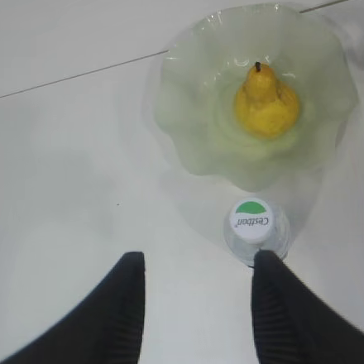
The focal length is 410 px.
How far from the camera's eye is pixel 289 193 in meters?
0.462

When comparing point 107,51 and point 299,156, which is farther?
point 107,51

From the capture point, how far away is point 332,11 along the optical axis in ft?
1.656

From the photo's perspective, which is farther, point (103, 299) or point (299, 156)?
point (299, 156)

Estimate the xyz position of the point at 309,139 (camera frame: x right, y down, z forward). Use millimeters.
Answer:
(143, -48, 451)

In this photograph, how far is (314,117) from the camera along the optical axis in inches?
18.34

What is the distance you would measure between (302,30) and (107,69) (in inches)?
10.14

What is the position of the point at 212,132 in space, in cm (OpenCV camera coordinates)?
(3.7, -6.0, 49.3)

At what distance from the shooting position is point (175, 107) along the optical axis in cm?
47.4

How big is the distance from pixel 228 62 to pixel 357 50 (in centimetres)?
15.6

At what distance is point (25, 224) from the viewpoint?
1.720 feet

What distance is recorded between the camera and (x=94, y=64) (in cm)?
56.1

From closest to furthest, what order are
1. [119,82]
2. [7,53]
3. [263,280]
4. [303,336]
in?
1. [303,336]
2. [263,280]
3. [119,82]
4. [7,53]

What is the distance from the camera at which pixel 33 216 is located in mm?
525

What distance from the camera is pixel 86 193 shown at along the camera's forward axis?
0.516 m

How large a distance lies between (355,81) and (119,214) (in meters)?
0.324

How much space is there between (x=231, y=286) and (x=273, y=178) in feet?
0.425

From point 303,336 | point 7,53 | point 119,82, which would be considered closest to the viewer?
point 303,336

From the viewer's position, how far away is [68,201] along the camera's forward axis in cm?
51.9

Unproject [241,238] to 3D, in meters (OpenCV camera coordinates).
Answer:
(0.042, 0.040, 0.289)

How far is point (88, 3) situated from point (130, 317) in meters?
0.582

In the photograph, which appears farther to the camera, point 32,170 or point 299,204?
point 32,170

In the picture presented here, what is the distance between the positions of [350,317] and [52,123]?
43.0 centimetres
